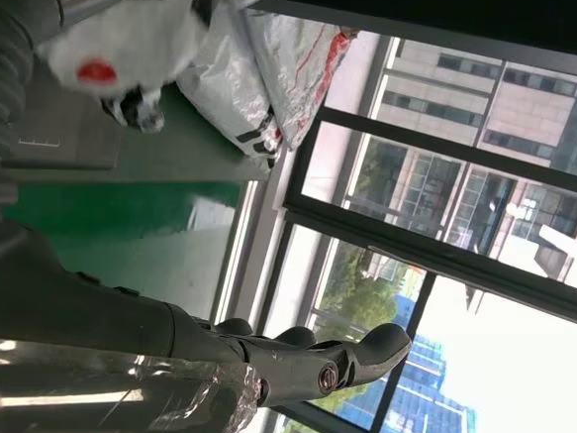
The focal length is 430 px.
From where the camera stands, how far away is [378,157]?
243.6 cm

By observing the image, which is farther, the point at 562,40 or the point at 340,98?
the point at 340,98

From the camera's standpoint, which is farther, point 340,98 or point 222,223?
point 340,98

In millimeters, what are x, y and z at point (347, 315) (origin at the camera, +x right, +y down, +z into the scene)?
(362, 600, 2554)

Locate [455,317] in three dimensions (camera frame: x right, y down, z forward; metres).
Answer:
(0.945, 0.570, 2.350)

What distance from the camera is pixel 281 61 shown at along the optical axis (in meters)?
0.460

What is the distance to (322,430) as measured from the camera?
8.409 feet

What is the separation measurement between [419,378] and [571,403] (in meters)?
0.797

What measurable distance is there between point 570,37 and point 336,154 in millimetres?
2322

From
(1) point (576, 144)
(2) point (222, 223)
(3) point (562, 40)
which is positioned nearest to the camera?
(3) point (562, 40)

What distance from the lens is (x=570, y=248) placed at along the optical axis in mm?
2145

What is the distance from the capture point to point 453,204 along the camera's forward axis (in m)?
2.314

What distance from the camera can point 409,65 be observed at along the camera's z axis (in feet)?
7.801

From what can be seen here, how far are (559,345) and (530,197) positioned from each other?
2.642 ft

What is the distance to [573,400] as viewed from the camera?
85.88 inches

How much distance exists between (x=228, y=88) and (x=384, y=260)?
84.53 inches

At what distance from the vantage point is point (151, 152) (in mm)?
443

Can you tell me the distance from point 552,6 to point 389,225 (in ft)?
7.376

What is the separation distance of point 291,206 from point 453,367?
131.7 centimetres

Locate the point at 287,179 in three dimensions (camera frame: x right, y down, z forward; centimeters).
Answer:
(-0.3, -21.5, 252.8)

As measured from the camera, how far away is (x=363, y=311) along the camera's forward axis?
251.6 cm

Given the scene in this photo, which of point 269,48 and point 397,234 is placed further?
point 397,234

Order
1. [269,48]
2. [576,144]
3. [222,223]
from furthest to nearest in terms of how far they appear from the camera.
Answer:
[576,144] > [222,223] > [269,48]
